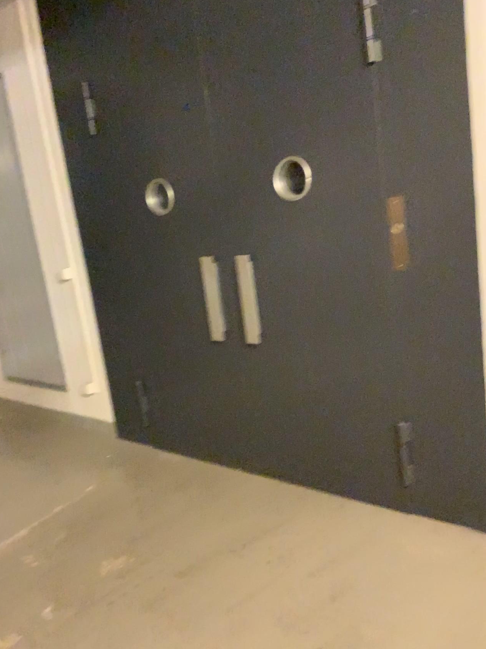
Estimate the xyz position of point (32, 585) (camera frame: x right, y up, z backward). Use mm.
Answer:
(-887, -1102, -2643)

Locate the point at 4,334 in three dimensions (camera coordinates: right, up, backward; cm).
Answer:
(-189, -8, -492)

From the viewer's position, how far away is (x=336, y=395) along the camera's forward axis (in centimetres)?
296

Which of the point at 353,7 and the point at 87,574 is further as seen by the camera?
the point at 87,574

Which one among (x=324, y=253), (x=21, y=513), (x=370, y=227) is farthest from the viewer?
(x=21, y=513)

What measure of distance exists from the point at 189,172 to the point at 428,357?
1.54 metres

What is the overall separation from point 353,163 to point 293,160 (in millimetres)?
312

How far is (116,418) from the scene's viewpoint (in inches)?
166

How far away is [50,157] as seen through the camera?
397 centimetres

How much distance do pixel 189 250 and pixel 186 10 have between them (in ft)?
3.87

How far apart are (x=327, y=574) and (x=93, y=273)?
241 cm

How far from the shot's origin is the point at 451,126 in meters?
2.27

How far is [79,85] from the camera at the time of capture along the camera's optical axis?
3615 millimetres

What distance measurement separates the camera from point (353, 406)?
9.53 ft

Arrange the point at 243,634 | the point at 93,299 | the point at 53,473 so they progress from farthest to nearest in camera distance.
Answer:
the point at 93,299, the point at 53,473, the point at 243,634

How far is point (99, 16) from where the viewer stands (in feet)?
11.0

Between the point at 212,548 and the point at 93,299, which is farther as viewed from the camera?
the point at 93,299

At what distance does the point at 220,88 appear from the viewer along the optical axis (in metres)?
2.93

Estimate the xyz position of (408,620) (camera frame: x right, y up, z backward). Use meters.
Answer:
(0.57, -1.02, -2.13)

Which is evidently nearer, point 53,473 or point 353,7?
point 353,7

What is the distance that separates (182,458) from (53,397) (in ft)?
5.02

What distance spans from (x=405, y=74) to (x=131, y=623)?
2312mm

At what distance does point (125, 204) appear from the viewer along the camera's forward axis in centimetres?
362
